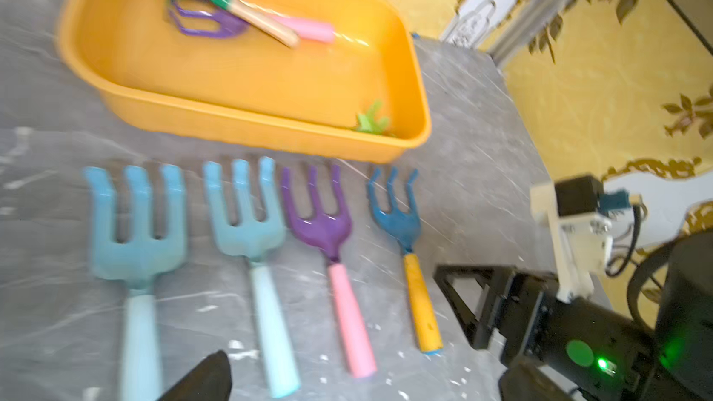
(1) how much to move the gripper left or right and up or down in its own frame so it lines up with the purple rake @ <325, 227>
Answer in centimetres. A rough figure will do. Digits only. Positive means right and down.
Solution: (-4, 7)
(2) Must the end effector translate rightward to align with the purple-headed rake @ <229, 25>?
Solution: Nope
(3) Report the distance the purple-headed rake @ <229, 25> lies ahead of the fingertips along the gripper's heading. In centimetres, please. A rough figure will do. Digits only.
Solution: 36
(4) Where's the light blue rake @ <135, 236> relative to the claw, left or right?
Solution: left
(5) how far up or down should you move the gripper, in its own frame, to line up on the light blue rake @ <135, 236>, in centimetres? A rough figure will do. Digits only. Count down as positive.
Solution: 4
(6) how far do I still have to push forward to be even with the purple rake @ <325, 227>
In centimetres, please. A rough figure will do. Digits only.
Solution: 21
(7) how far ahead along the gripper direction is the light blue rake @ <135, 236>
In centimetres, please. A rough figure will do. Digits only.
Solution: 15
